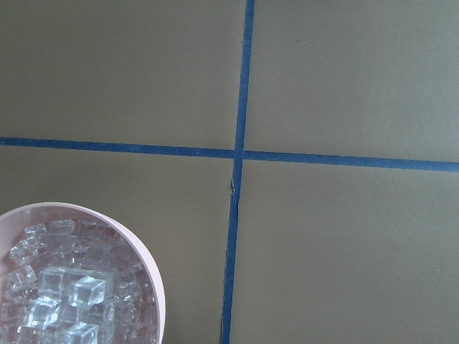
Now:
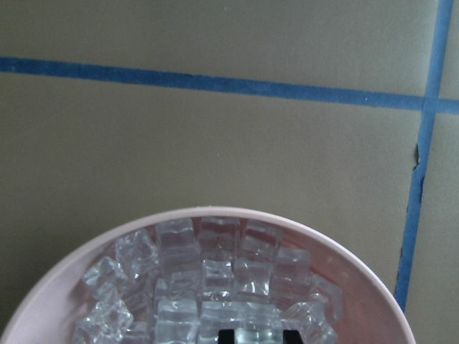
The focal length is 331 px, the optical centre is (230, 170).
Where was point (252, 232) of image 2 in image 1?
[103, 227]
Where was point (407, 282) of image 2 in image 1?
[232, 275]
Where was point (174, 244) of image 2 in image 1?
[58, 233]
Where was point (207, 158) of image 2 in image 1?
[102, 190]
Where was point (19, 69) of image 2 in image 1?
[6, 142]
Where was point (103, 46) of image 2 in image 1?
[49, 128]
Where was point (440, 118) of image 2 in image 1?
[246, 162]
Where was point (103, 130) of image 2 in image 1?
[45, 174]
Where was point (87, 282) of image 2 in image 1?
[12, 253]
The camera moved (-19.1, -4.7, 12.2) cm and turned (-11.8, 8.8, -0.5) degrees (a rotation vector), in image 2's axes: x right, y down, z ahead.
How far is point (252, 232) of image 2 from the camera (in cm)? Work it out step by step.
Match in image 1: (103, 227)
Lens distortion: small
Without the rotation = (103, 227) rotated by (11.8, -8.8, 0.5) degrees = (43, 158)
Shift in x = 43 − 252 = -209 px
Pixels from centre = 43 − 230 = -187 px
Depth = (focal length × move right − pixels from centre × move ahead) ÷ shift = (331 × (-19.1) − (-187) × 12.2) ÷ (-209) = (-6322.1 − (-2281.4)) ÷ (-209) = -4040.7 ÷ (-209) = 19.3 cm
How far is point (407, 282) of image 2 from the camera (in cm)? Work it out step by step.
Match in image 1: (232, 275)
Lens distortion: small
Without the rotation = (232, 275) rotated by (11.8, -8.8, 0.5) degrees = (181, 204)
Shift in x = 181 − 407 = -226 px
Pixels from centre = 181 − 230 = -49 px
Depth = (focal length × move right − pixels from centre × move ahead) ÷ shift = (331 × (-19.1) − (-49) × 12.2) ÷ (-226) = (-6322.1 − (-597.8)) ÷ (-226) = -5724.3 ÷ (-226) = 25.3 cm
